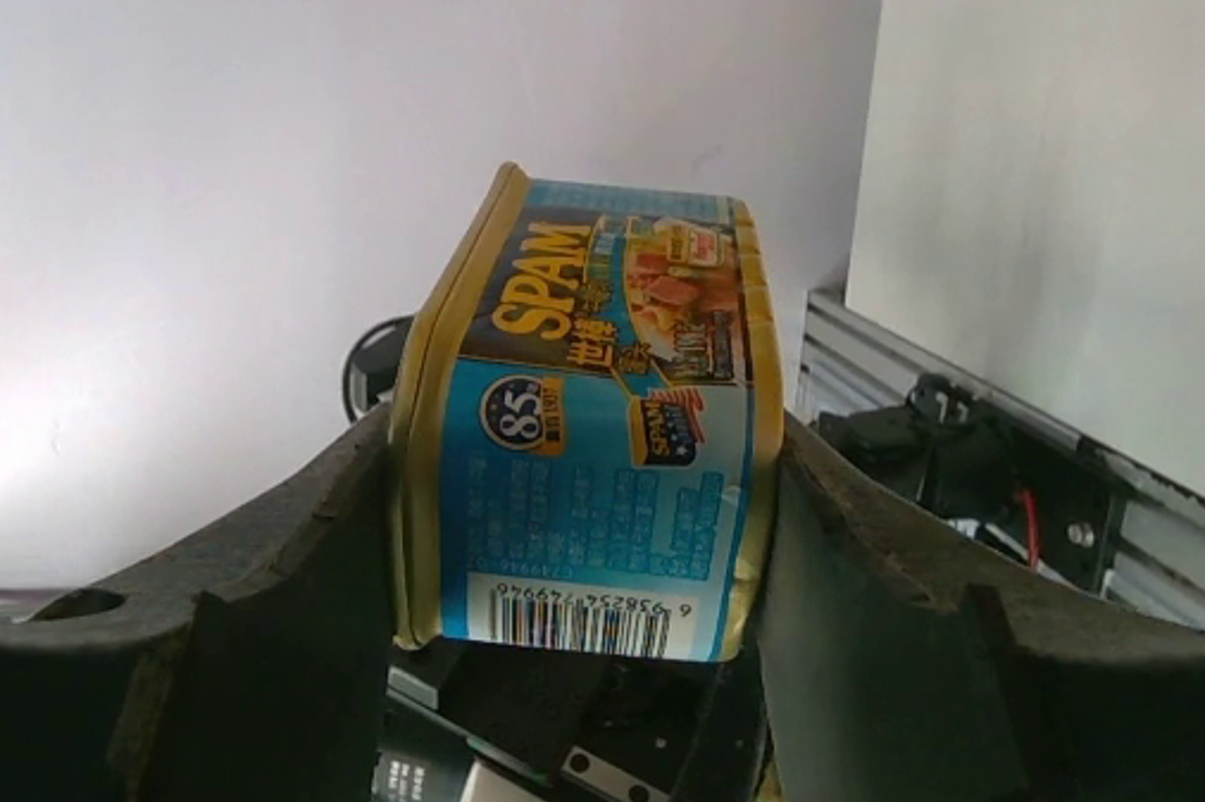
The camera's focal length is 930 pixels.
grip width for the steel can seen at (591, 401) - 51 mm
